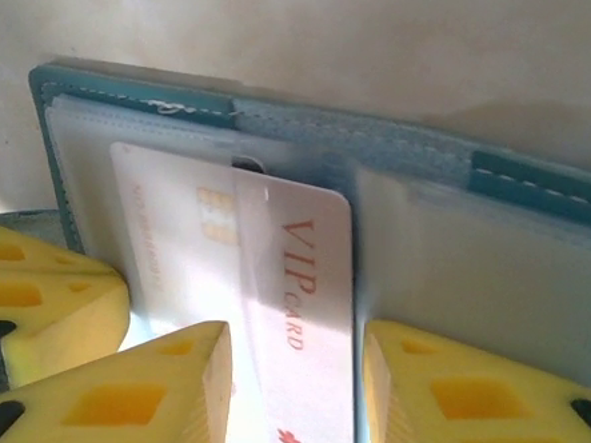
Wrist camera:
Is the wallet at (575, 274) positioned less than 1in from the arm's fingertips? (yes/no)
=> no
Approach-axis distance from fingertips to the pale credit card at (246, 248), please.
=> 1.1cm
